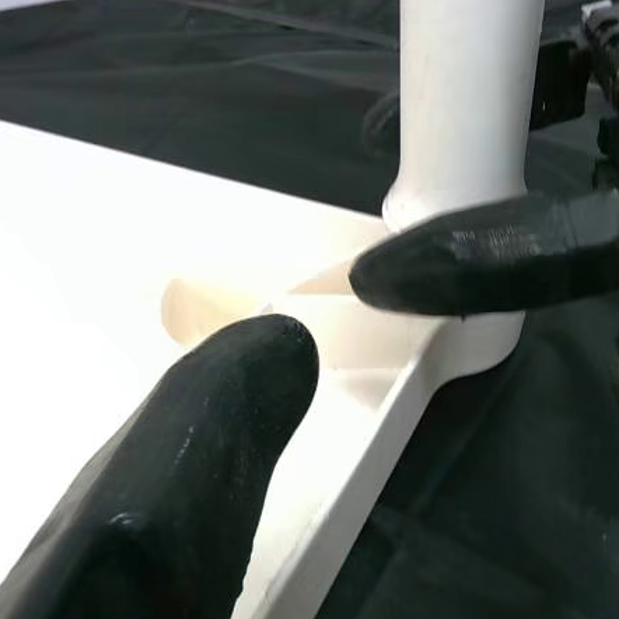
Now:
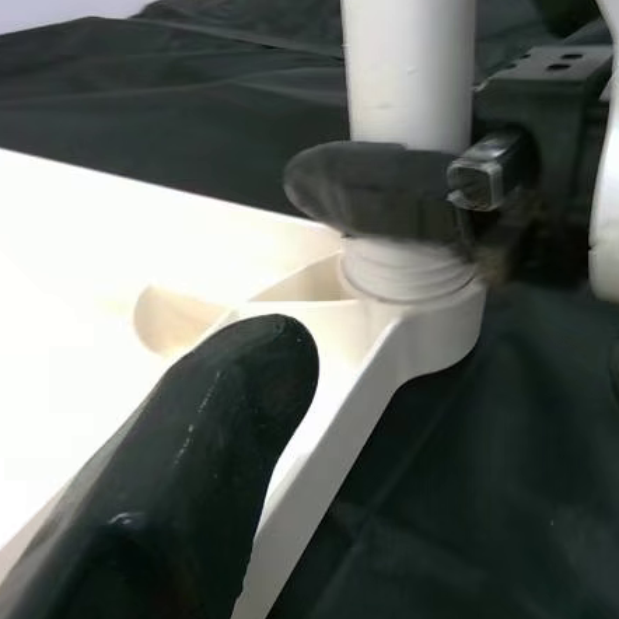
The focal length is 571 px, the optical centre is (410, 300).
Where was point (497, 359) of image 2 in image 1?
[539, 359]
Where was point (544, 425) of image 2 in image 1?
[590, 430]
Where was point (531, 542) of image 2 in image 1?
[582, 555]
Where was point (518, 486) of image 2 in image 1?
[567, 495]
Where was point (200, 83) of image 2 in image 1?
[219, 63]
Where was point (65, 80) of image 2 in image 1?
[79, 57]
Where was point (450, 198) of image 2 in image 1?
moved
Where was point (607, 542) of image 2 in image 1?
out of view
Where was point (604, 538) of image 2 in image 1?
out of view
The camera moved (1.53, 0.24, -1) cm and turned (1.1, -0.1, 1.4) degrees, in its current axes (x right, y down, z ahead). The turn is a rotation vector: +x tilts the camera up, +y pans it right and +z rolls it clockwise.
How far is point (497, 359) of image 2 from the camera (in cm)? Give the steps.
Match in image 1: (539, 359)
Lens distortion: small
Corrected for the turn = (539, 359) rotated by (-1.1, 0.1, -1.4) degrees = (542, 367)
Shift in x = 542 - 497 = 45 px
Pixels from centre = 542 - 410 = 132 px
Depth = (focal length * move right - pixels from centre * move ahead) / shift = (571 * 1.53 - 132 * (-1)) / 45 = (873.63 - (-132)) / 45 = 1005.63 / 45 = 22.3 cm
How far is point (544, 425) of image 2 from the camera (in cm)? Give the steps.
Match in image 1: (590, 430)
Lens distortion: small
Corrected for the turn = (590, 430) rotated by (-1.1, 0.1, -1.4) degrees = (595, 437)
Shift in x = 595 - 544 = 51 px
Pixels from centre = 595 - 410 = 185 px
Depth = (focal length * move right - pixels from centre * move ahead) / shift = (571 * 1.53 - 185 * (-1)) / 51 = (873.63 - (-185)) / 51 = 1058.63 / 51 = 20.8 cm
